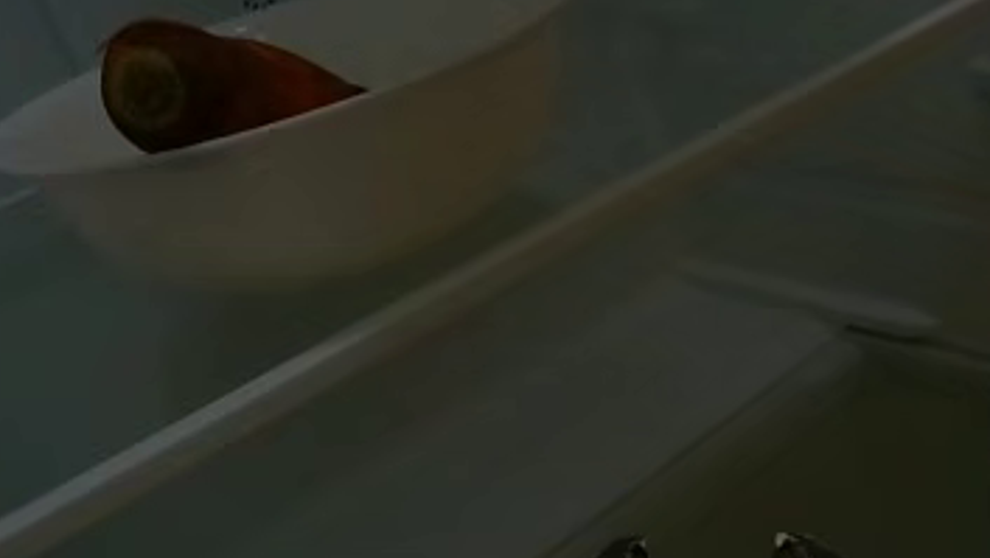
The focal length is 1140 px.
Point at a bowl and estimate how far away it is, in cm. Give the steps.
Position in the image: (337, 189)
Edge pixels: (70, 221), (557, 59)
Apparent size = sqrt((557 - 70)^2 + (221 - 59)^2) = 513 px
Real size: about 12.6 cm
Depth = focal length * real size / apparent size = 1140 * 12.6 / 513 = 28.0 cm
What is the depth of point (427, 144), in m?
0.271
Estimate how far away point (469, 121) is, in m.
0.276
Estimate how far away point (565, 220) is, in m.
0.310
